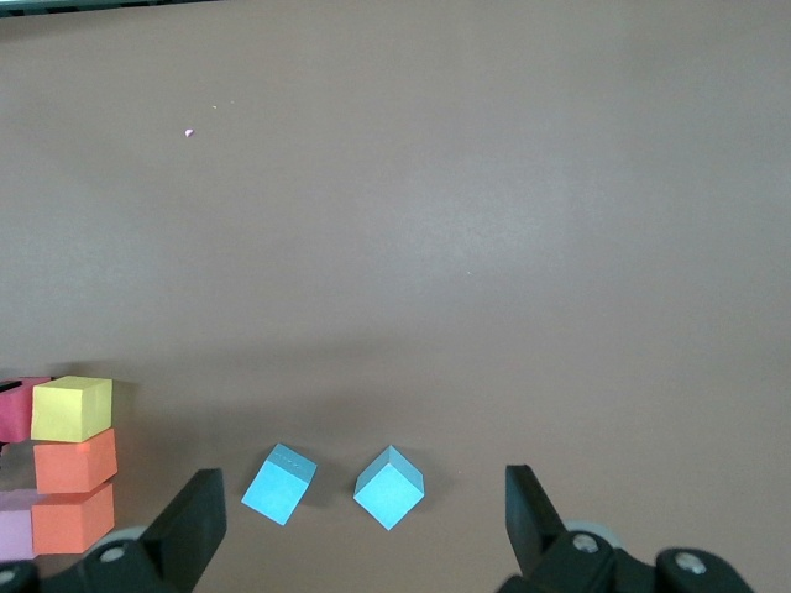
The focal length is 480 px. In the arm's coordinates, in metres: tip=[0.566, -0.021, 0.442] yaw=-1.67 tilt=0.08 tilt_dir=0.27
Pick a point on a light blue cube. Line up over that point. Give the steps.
Light blue cube: pixel (281, 482)
Going straight down, the gripper lands at: (397, 332)
Offset right in the picture ≈ -0.138 m
Offset up in the picture ≈ -0.170 m
Picture right, in the arm's axes = (cos(yaw), sin(yaw)) = (cos(-1.67), sin(-1.67)) = (-0.099, -0.995)
Picture up, in the arm's axes = (-sin(yaw), cos(yaw)) = (0.995, -0.099)
Move = offset right × picture right + offset up × picture up = -0.138 × (-0.099, -0.995) + (-0.170) × (0.995, -0.099) = (-0.155, 0.154) m
Target = tip + move = (0.566, -0.021) + (-0.155, 0.154) = (0.411, 0.133) m
Distance to move = √((-0.155)² + 0.154²) = 0.218 m
Already lined up (within 0.02 m)? 0.218 ≥ 0.02, so no
